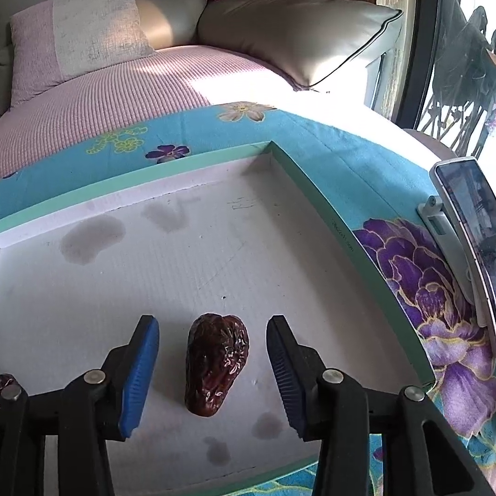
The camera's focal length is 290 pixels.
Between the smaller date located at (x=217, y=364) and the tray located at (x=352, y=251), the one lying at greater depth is the tray.
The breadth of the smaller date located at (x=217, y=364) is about 2.9 centimetres.
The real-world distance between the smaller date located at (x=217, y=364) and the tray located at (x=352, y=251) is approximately 11.3 centimetres.
